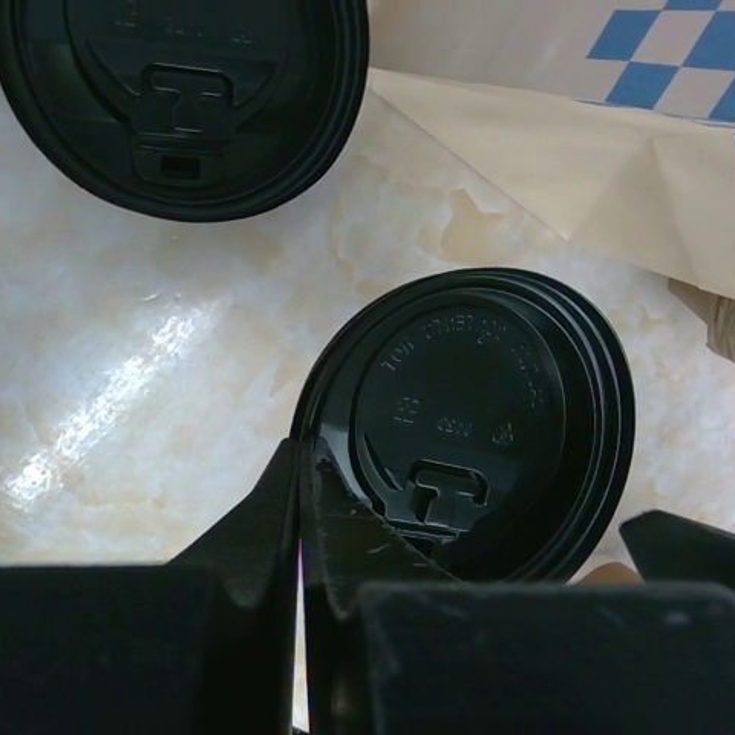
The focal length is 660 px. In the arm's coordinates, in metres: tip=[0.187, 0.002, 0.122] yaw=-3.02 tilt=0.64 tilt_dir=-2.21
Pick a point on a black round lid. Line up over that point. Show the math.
Black round lid: at (184, 100)
Spot straight below the gripper: (162, 307)
Offset right in the image ≈ -0.002 m
Offset up in the image ≈ 0.072 m
Image right, in the arm's axes = (cos(yaw), sin(yaw)) = (cos(-3.02), sin(-3.02)) = (-0.993, -0.121)
Image up, in the arm's axes = (-sin(yaw), cos(yaw)) = (0.121, -0.993)
Move = offset right · image right + offset up · image up = -0.002 · (-0.993, -0.121) + 0.072 · (0.121, -0.993) = (0.011, -0.071) m
Target = tip + move = (0.187, 0.002) + (0.011, -0.071) = (0.198, -0.069) m
Length of the move = √(0.011² + (-0.071)²) = 0.072 m
Already lined up (within 0.02 m)? 0.072 ≥ 0.02, so no
